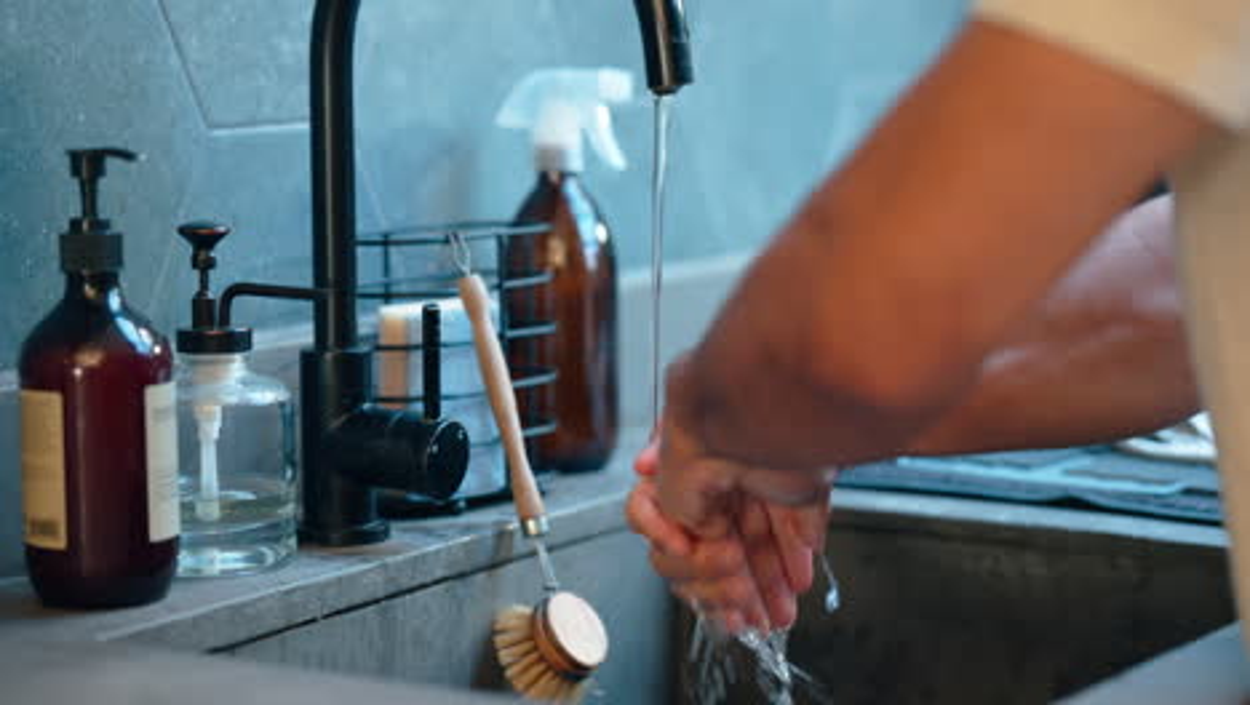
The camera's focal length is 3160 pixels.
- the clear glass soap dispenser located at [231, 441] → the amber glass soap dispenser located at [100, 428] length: 15 cm
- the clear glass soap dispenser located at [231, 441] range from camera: 153 cm
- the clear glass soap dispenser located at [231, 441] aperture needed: 5 cm
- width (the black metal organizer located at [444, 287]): 10 cm
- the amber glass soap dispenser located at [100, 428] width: 7 cm
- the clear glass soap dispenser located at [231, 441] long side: 17 cm
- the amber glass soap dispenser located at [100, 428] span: 20 cm
